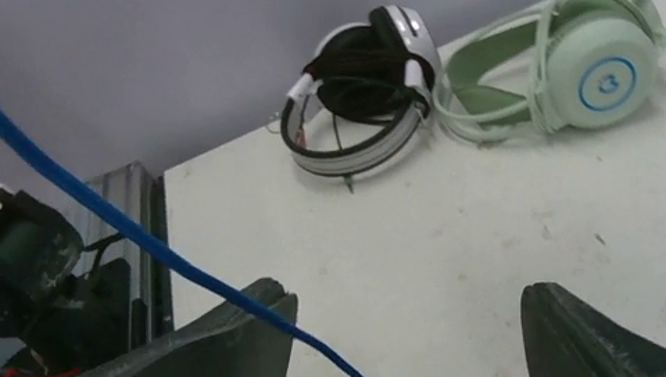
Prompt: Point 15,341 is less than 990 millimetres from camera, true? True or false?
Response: true

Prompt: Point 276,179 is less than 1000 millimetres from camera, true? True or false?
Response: true

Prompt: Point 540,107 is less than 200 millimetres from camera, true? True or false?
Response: false

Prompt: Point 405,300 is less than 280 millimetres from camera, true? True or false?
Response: false

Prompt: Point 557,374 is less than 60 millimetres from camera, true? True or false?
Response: false

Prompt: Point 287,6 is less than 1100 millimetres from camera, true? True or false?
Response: true

